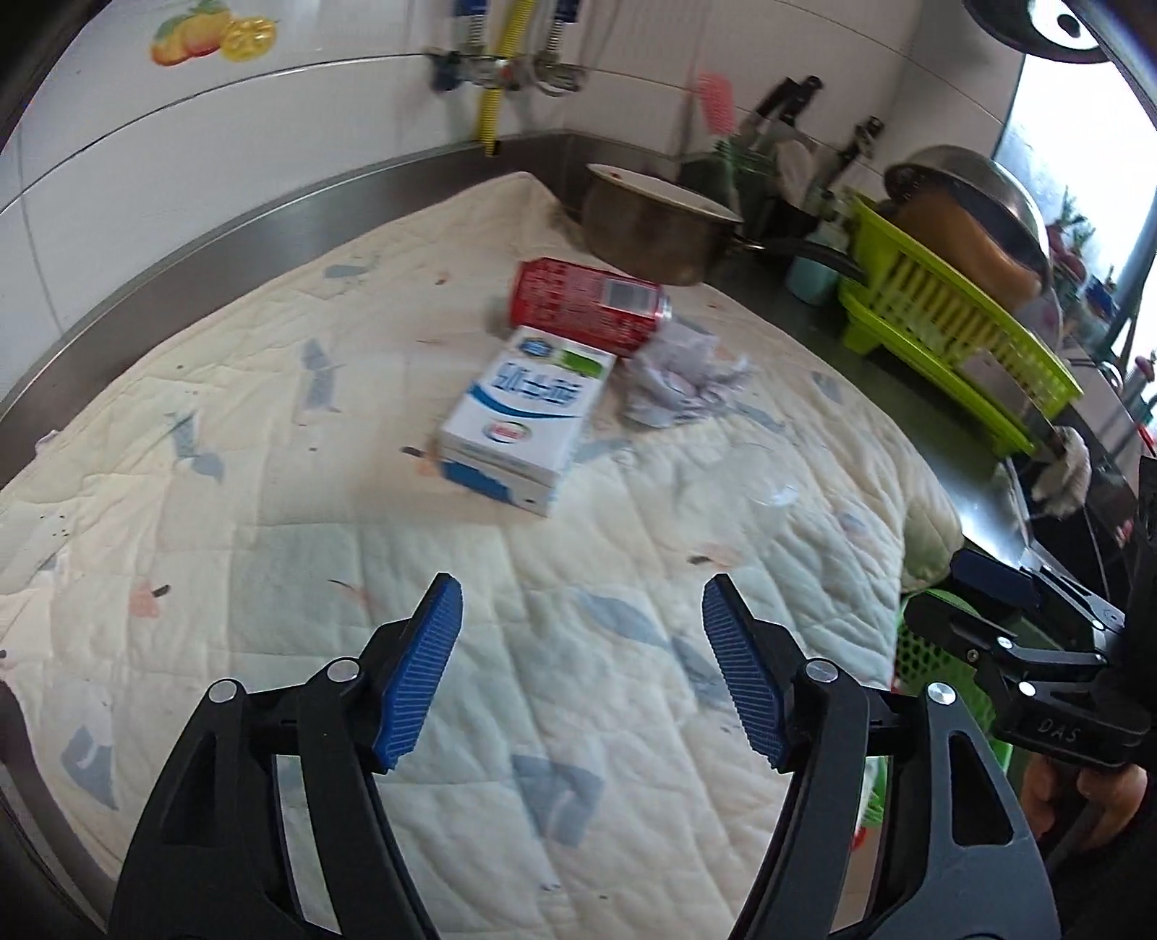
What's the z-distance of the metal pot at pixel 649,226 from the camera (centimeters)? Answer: It's roughly 40.3 cm from the lens.
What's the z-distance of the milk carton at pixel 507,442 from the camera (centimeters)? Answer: It's roughly 21.4 cm from the lens.
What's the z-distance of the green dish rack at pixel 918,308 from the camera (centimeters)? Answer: It's roughly 39.8 cm from the lens.
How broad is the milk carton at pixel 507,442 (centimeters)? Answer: I'd estimate 6.6 cm.
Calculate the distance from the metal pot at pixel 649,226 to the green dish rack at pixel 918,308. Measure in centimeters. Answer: 33.9 cm
